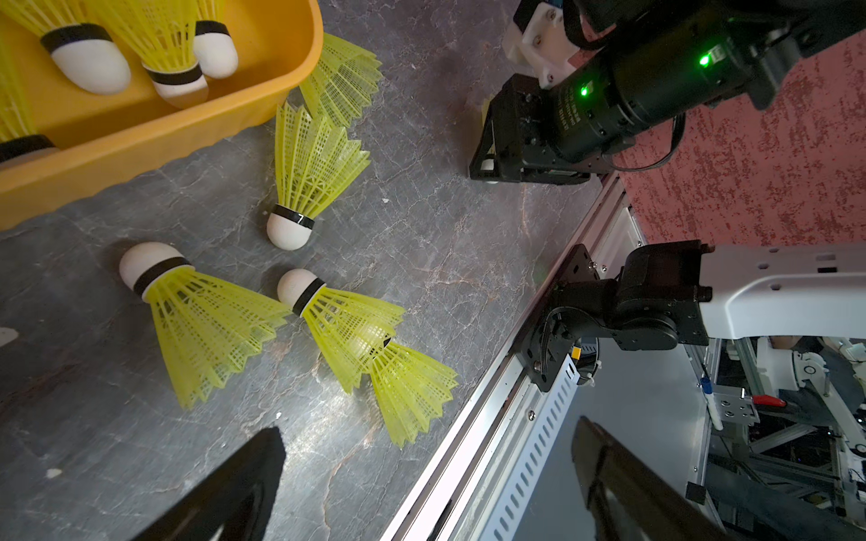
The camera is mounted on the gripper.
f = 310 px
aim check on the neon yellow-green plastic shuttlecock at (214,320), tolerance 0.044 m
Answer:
no
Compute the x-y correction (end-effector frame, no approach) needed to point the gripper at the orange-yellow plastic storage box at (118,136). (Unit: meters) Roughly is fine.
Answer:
0.12 m left, 0.08 m up
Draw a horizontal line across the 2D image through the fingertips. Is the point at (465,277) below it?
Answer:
no
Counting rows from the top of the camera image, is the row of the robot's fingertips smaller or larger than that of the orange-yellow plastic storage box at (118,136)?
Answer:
larger
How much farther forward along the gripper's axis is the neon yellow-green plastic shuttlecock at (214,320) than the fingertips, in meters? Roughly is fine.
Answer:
about 0.06 m
